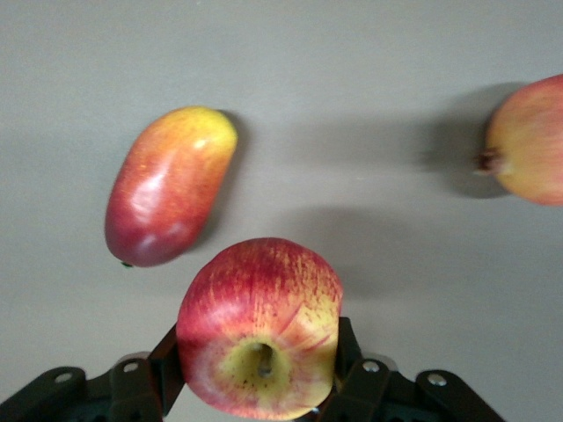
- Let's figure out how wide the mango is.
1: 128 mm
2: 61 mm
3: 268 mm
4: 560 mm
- 2
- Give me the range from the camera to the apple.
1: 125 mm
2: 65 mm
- 1
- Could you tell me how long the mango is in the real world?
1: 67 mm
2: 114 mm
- 2
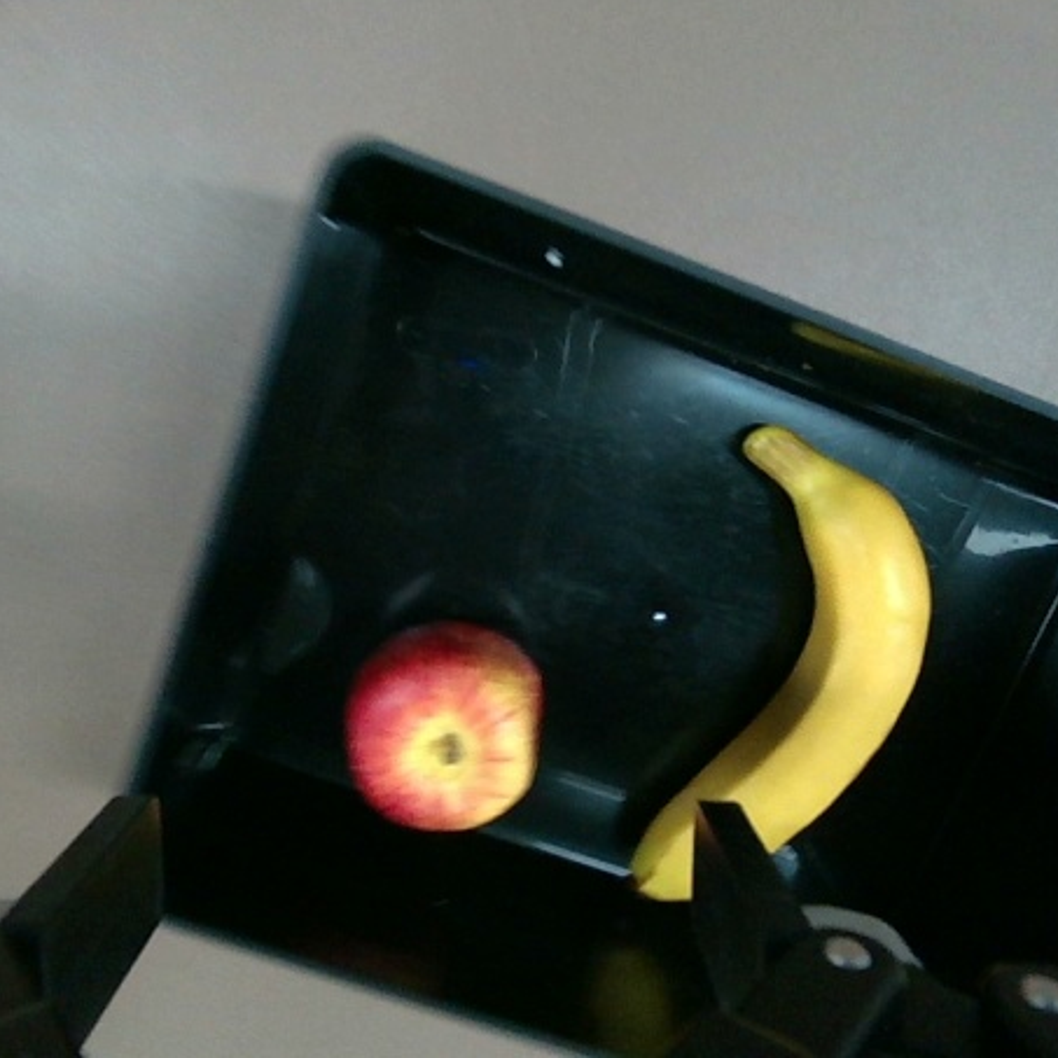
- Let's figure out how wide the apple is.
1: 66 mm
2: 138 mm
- 1
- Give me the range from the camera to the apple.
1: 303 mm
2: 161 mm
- 1
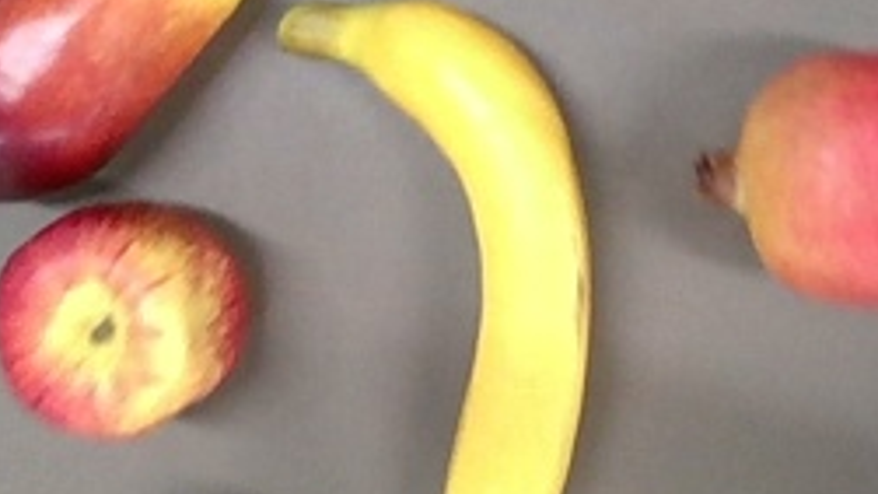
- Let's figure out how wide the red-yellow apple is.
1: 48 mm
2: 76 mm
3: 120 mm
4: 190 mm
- 2
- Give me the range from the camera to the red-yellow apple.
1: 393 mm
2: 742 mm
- 1
